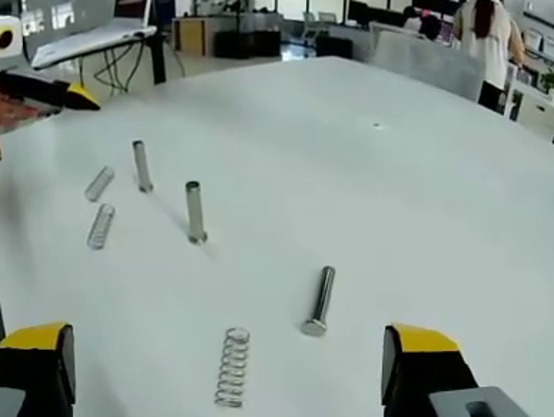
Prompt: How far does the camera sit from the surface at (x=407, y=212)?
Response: Somewhere near 12.6 inches.

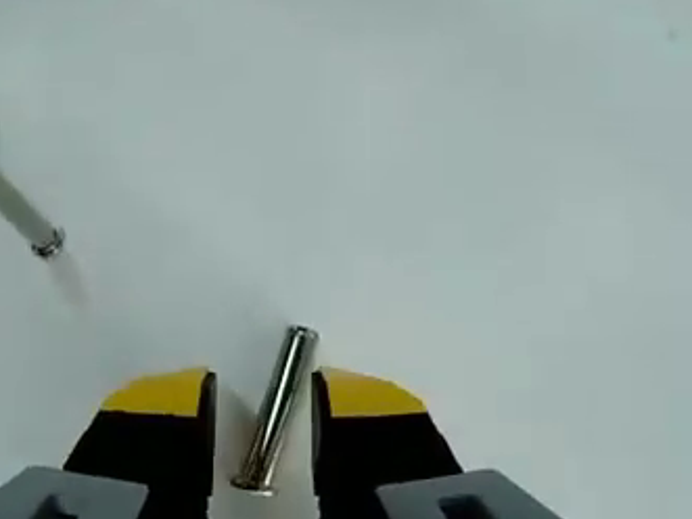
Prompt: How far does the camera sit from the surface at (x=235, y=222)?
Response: Somewhere near 6.7 inches.

